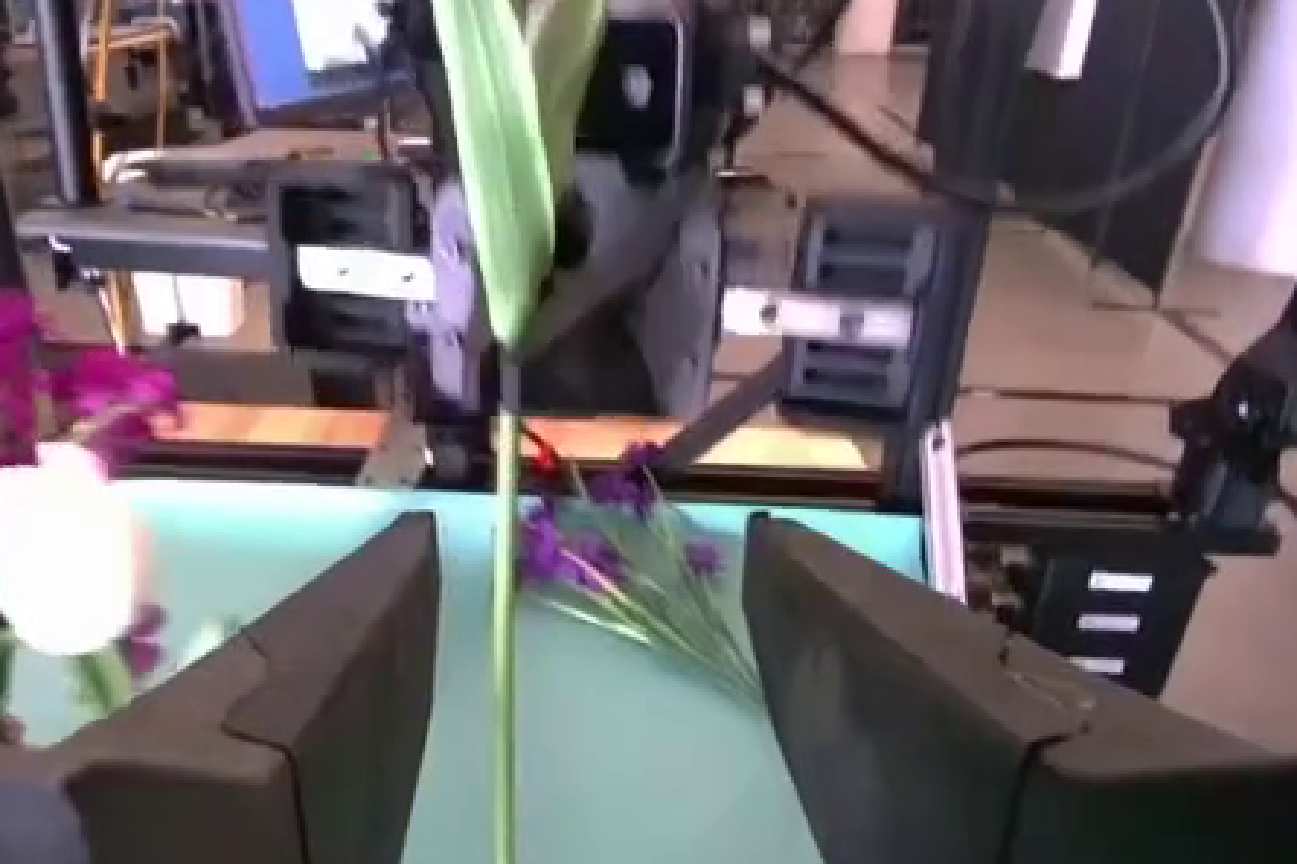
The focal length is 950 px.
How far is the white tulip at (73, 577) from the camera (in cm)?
21.1
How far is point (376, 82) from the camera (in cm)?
117.6
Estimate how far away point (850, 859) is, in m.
0.081
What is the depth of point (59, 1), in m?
1.058
